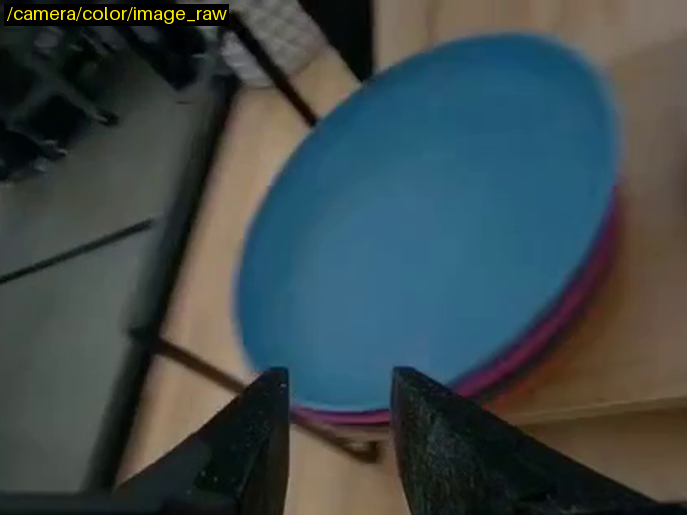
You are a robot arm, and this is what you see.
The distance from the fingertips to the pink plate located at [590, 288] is 14.5 cm.
